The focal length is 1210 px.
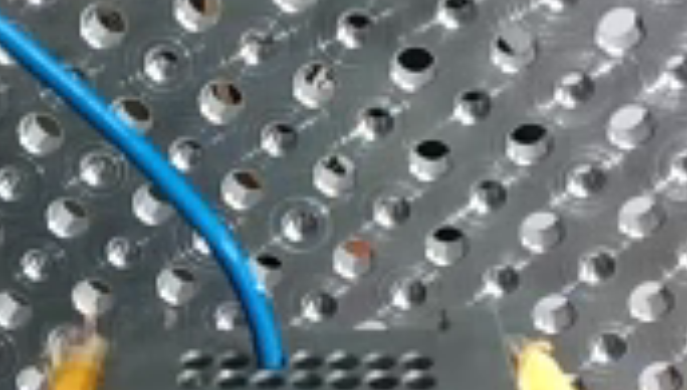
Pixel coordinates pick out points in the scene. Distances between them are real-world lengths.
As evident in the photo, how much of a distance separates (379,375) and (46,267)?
0.545 ft

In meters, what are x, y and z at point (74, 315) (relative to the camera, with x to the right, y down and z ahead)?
(-0.061, 0.027, 0.271)

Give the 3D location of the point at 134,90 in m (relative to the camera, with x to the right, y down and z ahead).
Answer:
(-0.043, -0.022, 0.248)

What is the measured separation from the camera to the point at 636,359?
266 mm

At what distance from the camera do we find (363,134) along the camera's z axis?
0.249 meters

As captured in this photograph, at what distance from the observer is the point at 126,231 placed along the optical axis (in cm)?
26.1

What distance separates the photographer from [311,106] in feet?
0.811

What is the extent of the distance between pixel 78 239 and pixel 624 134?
0.386 feet

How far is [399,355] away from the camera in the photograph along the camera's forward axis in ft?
0.398

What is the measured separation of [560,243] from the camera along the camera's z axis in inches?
10.08

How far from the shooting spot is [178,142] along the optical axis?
0.253 meters

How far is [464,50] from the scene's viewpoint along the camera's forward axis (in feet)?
0.789

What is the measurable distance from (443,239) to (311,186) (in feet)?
0.101

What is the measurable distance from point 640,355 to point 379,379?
160mm

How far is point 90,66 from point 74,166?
23mm

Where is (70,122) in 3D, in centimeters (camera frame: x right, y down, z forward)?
(-5.7, -1.5, 25.2)

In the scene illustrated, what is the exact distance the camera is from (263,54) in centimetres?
24.4
